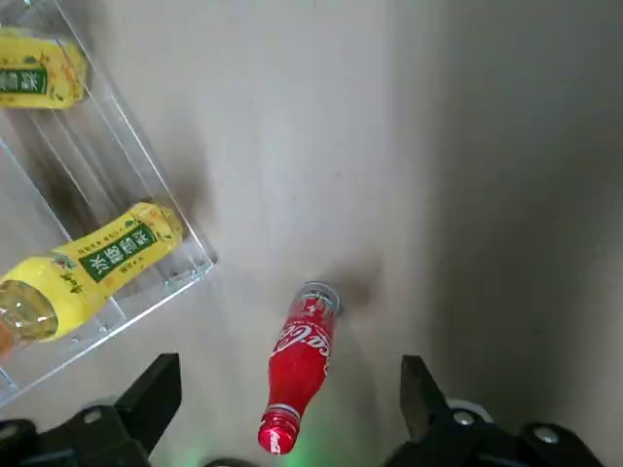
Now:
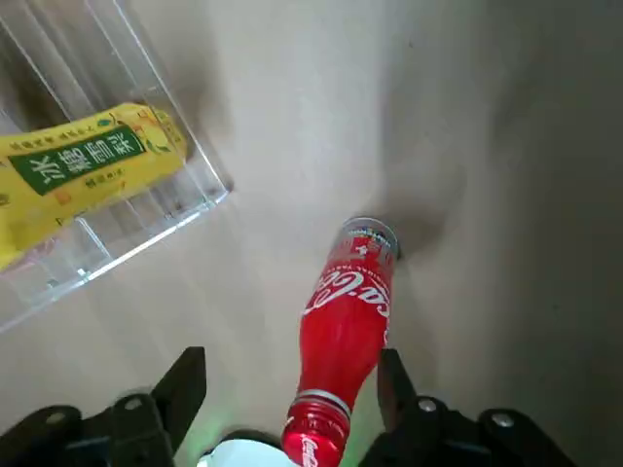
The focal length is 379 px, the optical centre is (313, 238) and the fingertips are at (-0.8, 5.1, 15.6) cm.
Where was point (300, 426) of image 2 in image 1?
[269, 426]
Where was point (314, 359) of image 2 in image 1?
[278, 384]
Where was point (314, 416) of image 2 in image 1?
[277, 419]
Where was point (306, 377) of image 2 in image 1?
[273, 395]
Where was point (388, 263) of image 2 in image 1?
[330, 317]
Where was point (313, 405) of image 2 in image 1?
[277, 412]
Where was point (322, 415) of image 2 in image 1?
[283, 418]
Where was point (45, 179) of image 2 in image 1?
[98, 271]
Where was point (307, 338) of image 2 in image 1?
[273, 371]
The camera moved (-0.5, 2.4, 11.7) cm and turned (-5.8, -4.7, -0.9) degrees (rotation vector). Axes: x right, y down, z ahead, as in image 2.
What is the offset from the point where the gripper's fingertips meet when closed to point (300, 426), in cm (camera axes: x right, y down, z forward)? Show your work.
In image 1: (269, 426)
Lens distortion: small
Corrected for the turn = (269, 426) rotated by (5.8, 4.7, 0.9) degrees = (299, 379)
Shift in y = 379 − 426 = -47 px
Pixels from centre = 379 − 238 = 141 px
Depth = (focal length × move down − pixels from centre × move ahead) / shift = (379 × 2.4 − 141 × 11.7) / (-47) = (909.6 − 1649.7) / (-47) = -740.1 / (-47) = 15.7 cm
Right of the camera = (x − centre x) × depth / focal length = (300 − 313) × 15.7 / 379 = -0.5 cm
Down from the camera = (y − centre y) × depth / focal length = (426 − 238) × 15.7 / 379 = 7.8 cm
From the fingertips = (right, down, depth) − fingertips = (-0.5, 7.8, 15.7) − (-0.8, 5.1, 15.6) = (0.3, 2.7, 0.1) cm
Is that point where the fingertips would close? no
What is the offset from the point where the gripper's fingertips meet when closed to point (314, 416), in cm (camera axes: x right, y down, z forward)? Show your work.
In image 1: (277, 419)
Lens distortion: small
Corrected for the turn = (277, 419) rotated by (5.8, 4.7, 0.9) degrees = (307, 373)
Shift in y = 373 − 416 = -43 px
Pixels from centre = 373 − 238 = 135 px
Depth = (focal length × move down − pixels from centre × move ahead) / shift = (379 × 2.4 − 135 × 11.7) / (-43) = (909.6 − 1579.5) / (-43) = -669.9 / (-43) = 15.6 cm
Right of the camera = (x − centre x) × depth / focal length = (314 − 313) × 15.6 / 379 = 0.0 cm
Down from the camera = (y − centre y) × depth / focal length = (416 − 238) × 15.6 / 379 = 7.3 cm
From the fingertips = (right, down, depth) − fingertips = (0.0, 7.3, 15.6) − (-0.8, 5.1, 15.6) = (0.8, 2.2, 0.0) cm
Is that point where the fingertips would close? no
